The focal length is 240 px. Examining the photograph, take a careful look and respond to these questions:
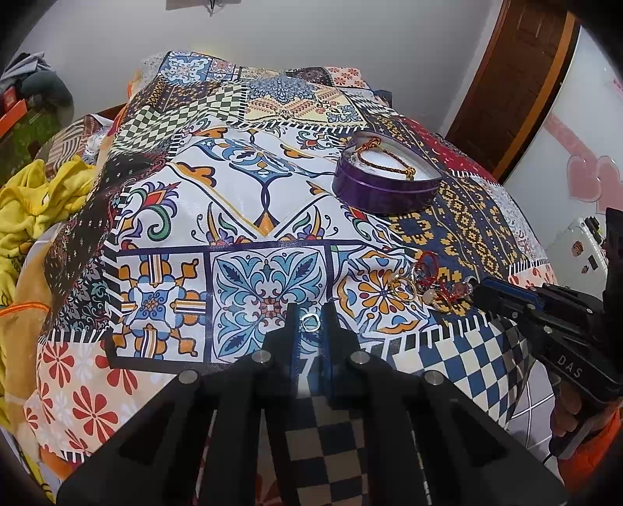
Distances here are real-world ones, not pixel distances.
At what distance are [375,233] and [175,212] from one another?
133 mm

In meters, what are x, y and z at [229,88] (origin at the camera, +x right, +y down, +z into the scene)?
(-0.136, -0.266, 0.310)

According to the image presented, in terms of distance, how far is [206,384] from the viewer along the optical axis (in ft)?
0.21

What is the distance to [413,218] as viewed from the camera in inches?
7.88

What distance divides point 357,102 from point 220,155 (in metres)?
0.30

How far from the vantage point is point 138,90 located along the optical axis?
390mm

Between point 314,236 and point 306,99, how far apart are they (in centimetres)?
28.0

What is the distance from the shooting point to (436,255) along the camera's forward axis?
167 millimetres

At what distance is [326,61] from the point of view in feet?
3.81

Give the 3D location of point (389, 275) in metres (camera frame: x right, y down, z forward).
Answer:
(0.049, 0.016, 0.146)

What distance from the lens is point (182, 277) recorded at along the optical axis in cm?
12.3

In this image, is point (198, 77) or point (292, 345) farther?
point (198, 77)

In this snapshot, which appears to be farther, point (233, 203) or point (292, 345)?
point (233, 203)

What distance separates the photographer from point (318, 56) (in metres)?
1.12

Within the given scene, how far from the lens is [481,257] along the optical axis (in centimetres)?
18.4

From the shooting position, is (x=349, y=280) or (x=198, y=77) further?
(x=198, y=77)

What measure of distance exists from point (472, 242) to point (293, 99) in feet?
1.00

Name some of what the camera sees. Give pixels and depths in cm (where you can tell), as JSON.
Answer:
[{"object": "brown door", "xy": [518, 78]}, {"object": "tin", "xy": [385, 191], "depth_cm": 17.5}, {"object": "small silver ring", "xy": [310, 323]}, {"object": "yellow cloth", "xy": [35, 206]}, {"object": "patchwork bedspread", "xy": [241, 202], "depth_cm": 13.7}]
